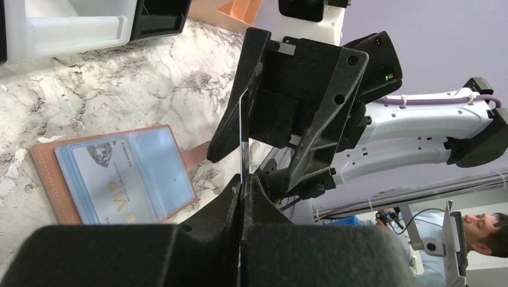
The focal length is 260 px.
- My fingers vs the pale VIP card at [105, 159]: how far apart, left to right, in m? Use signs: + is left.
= +0.126
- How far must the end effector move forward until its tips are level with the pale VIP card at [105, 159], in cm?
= 5.7
